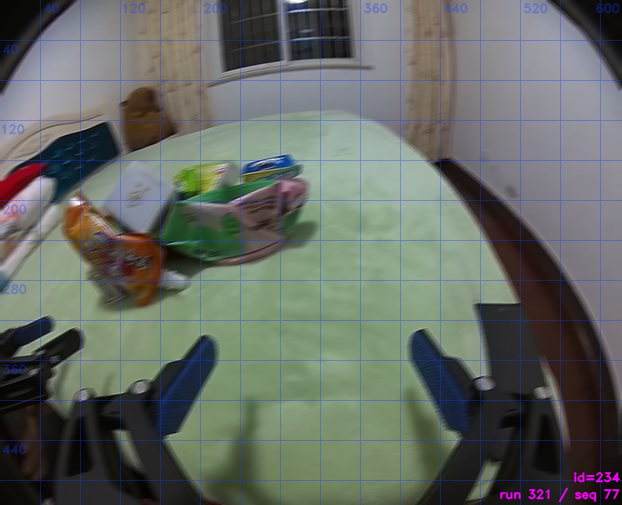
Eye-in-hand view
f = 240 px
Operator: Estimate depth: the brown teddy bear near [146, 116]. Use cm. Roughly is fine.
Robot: ~146 centimetres.
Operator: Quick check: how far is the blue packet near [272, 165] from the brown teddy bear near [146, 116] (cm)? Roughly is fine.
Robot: ~224 centimetres.
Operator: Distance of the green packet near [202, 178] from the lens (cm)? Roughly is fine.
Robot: ~31 centimetres.
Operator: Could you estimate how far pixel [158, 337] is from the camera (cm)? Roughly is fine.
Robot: ~18 centimetres.
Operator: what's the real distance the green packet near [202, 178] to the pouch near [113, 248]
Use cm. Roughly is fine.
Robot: ~19 centimetres.
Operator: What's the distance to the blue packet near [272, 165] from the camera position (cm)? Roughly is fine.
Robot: ~32 centimetres.
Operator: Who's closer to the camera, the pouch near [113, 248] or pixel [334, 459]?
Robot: Pixel [334, 459].
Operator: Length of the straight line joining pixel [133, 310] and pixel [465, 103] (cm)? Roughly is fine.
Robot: ~243 centimetres.
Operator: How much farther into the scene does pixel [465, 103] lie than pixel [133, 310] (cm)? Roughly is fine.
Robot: ~116 centimetres.
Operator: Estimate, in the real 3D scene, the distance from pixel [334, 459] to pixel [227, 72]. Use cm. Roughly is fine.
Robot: ~263 centimetres.
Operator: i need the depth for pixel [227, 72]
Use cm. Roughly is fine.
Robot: ~159 centimetres.
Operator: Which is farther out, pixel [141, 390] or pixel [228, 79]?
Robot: Pixel [228, 79].
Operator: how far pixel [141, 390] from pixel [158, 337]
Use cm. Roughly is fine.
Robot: ~15 centimetres.
